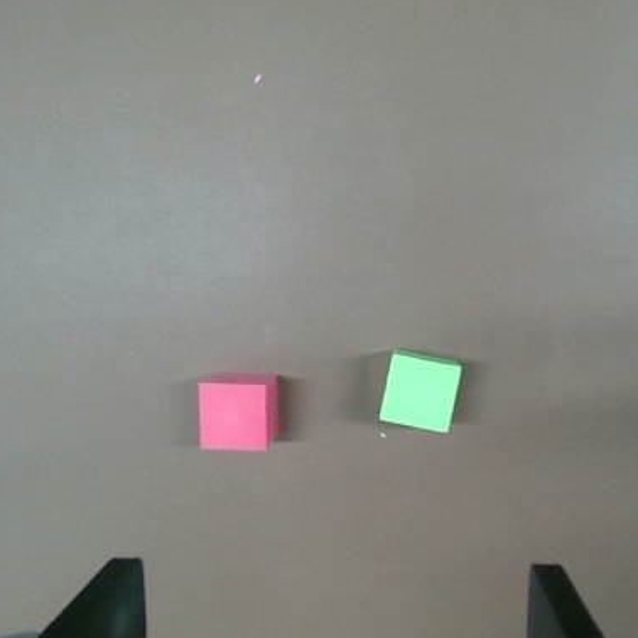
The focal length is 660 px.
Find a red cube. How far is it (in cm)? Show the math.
Pixel: (238, 412)
Edge pixels: (238, 375), (238, 449)
Size in the image = 449 − 375 = 74 px
Actual size ≈ 6.5 cm
Distance from the camera = focal length × actual size ÷ size in the image = 660 × 6.5 ÷ 74 = 58.0 cm
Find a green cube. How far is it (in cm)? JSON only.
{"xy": [421, 392], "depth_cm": 56.4}
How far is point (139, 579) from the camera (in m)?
0.152
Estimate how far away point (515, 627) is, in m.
0.654
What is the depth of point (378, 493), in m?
0.639
